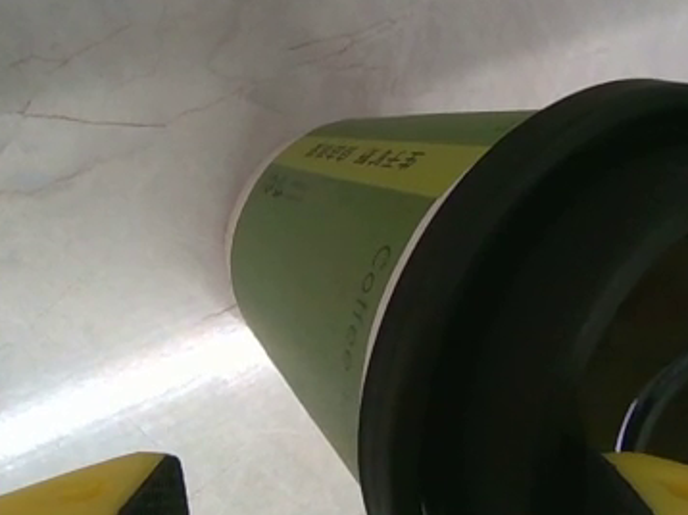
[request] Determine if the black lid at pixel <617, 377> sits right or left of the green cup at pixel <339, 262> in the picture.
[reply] right
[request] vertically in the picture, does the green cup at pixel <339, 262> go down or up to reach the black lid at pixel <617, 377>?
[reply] down
